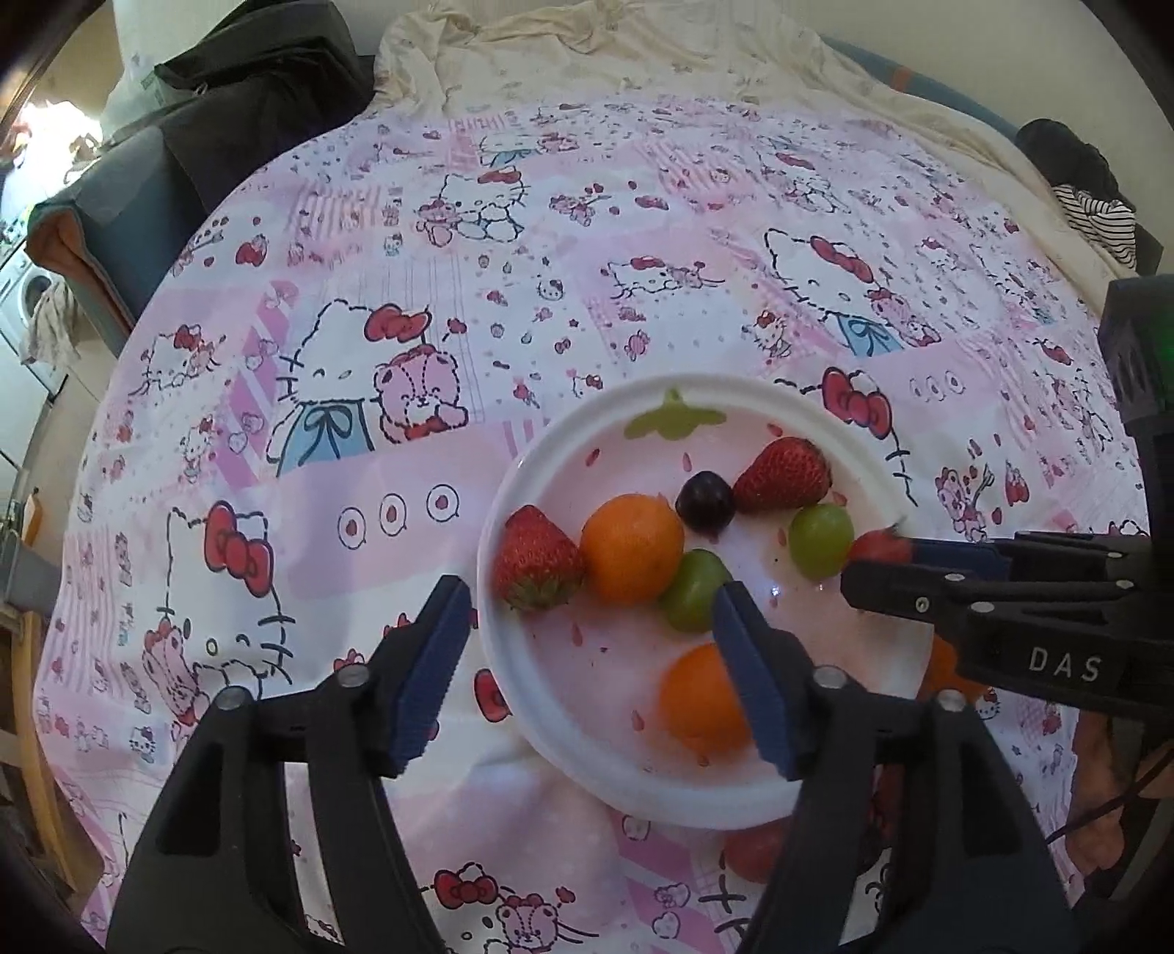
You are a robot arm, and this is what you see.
**The strawberry located at (540, 568) width, in centimeters? Number only.**
3.2

**Please tell me the depth of the plate as seen from the camera. (in centimeters) Number only.**
16.4

**If you measured straight from the strawberry located at (540, 568) to the plate located at (577, 671) with a ruler, what would you get, in centimeters? Number only.**
4.9

